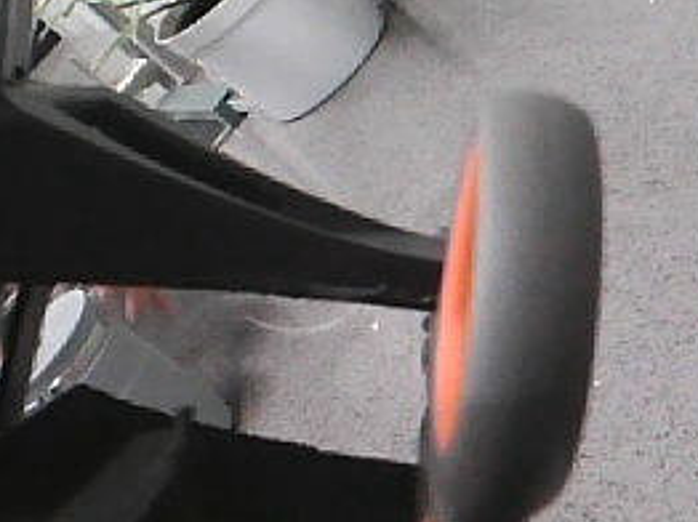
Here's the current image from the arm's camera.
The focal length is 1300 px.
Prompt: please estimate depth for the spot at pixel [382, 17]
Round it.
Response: around 47 inches

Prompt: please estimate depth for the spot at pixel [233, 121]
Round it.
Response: around 51 inches

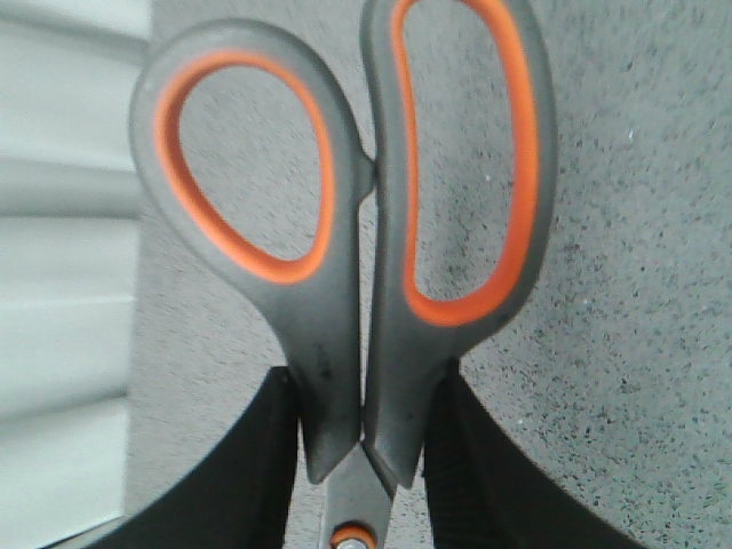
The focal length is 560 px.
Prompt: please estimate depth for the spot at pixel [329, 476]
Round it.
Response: around 5 inches

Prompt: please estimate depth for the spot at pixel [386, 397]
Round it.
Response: around 4 inches

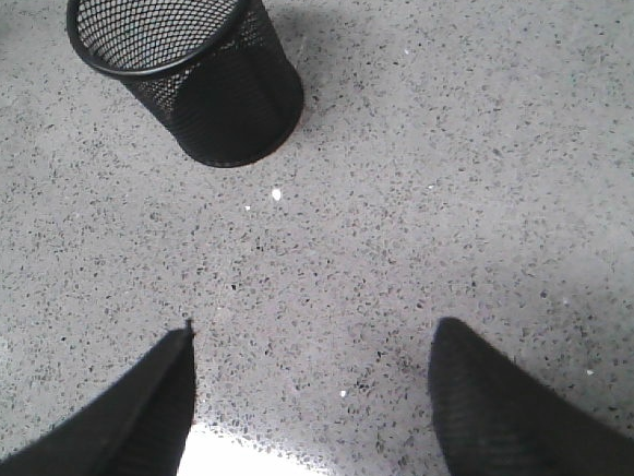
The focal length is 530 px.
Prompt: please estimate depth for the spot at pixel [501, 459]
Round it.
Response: around 3 inches

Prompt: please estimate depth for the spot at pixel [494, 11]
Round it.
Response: around 12 inches

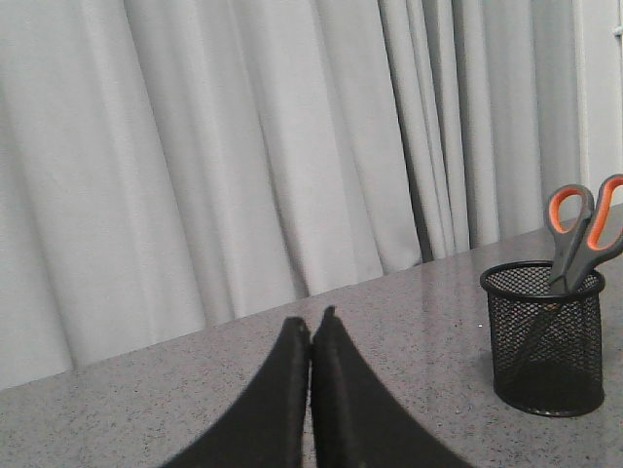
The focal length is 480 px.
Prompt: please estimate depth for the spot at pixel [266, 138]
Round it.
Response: around 26 inches

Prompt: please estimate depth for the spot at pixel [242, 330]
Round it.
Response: around 24 inches

